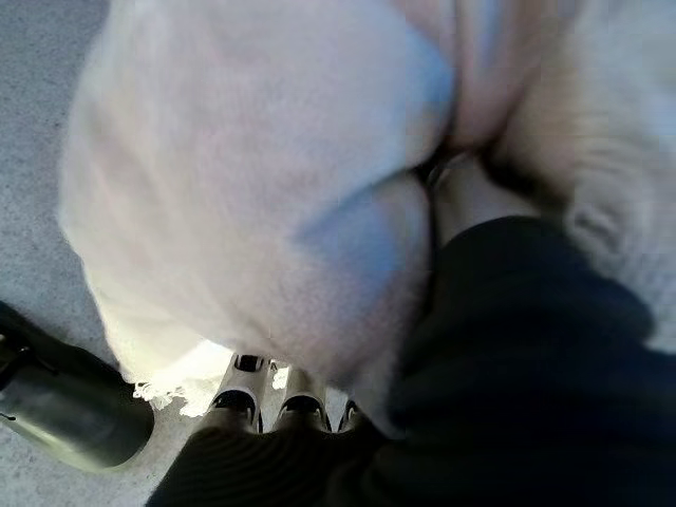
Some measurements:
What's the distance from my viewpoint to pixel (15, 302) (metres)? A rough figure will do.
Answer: Roughly 0.27 metres.
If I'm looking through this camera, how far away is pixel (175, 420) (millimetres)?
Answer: Roughly 283 millimetres.
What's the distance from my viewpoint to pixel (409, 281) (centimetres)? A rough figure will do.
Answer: Roughly 7 centimetres.
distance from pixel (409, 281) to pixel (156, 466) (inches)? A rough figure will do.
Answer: Roughly 12 inches.
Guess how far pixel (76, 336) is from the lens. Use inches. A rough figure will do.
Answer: Roughly 11 inches.
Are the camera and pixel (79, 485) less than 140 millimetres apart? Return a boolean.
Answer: False
